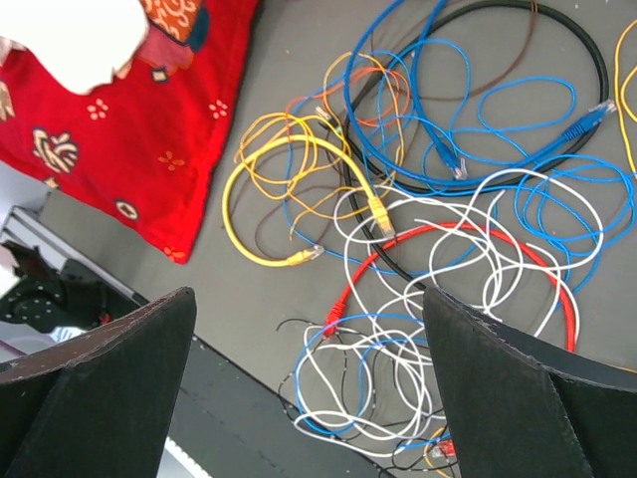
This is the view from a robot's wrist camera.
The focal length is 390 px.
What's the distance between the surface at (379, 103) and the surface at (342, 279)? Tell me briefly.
approx 20.1 centimeters
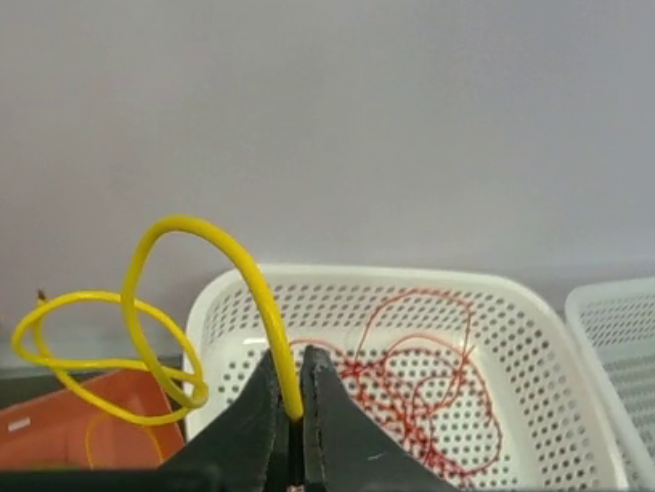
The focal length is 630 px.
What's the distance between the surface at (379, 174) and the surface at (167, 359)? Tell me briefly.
approx 24.7 centimeters
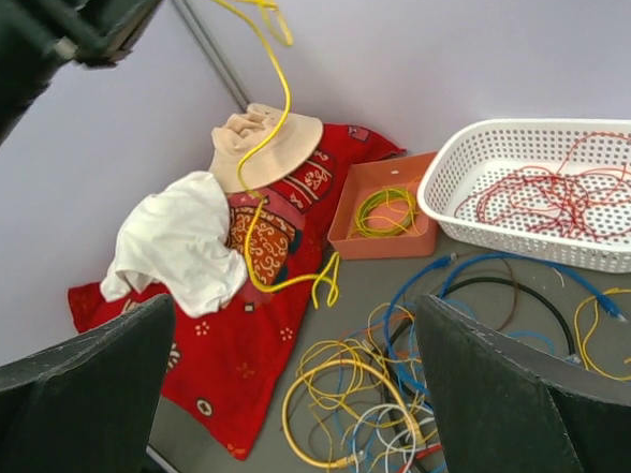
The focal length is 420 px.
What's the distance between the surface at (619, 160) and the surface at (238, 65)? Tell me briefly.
approx 76.6 centimeters
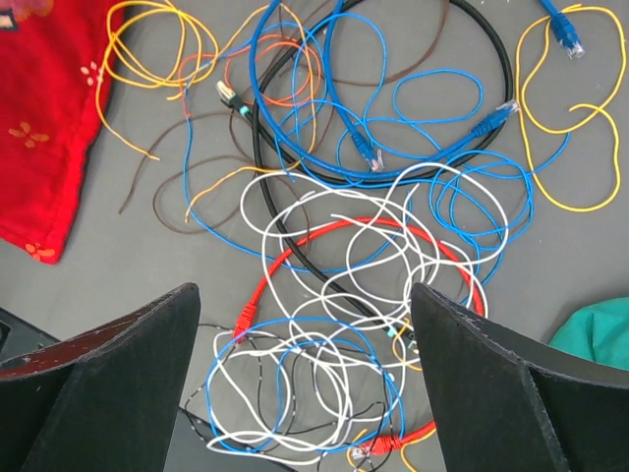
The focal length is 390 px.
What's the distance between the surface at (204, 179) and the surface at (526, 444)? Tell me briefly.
approx 36.9 centimeters
